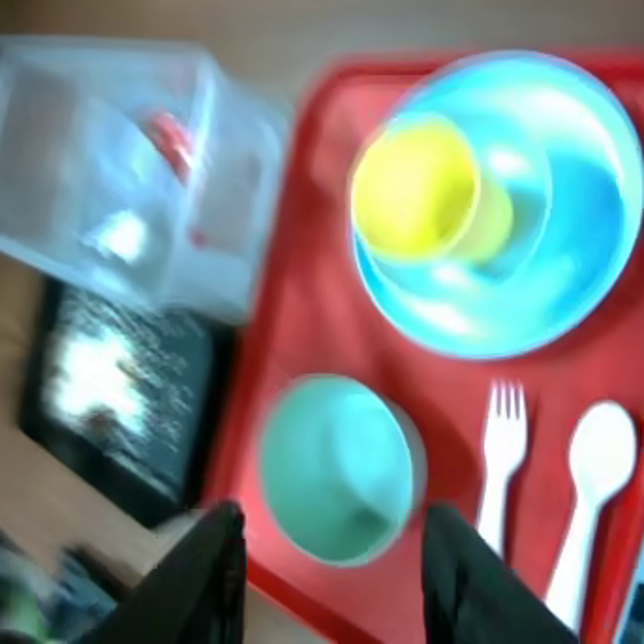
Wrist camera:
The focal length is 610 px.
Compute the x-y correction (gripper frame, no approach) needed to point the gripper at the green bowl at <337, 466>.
right: 2 mm, down: 220 mm
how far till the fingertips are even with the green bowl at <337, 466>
approx. 282 mm
